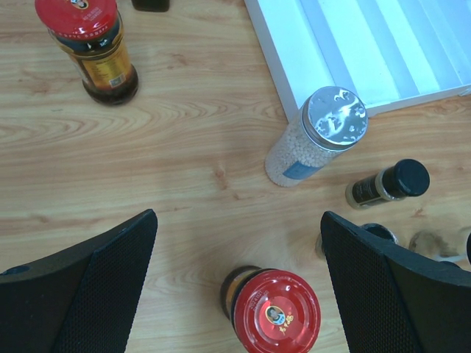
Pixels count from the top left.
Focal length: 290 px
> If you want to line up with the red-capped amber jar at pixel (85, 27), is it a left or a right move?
left
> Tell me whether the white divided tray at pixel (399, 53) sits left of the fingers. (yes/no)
no
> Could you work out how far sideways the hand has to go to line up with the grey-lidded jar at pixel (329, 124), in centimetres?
7.6 right
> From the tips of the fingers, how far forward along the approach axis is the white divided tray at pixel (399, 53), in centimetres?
35.3
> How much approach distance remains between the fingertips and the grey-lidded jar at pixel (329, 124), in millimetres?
111
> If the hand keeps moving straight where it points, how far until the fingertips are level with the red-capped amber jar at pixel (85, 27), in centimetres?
17.9
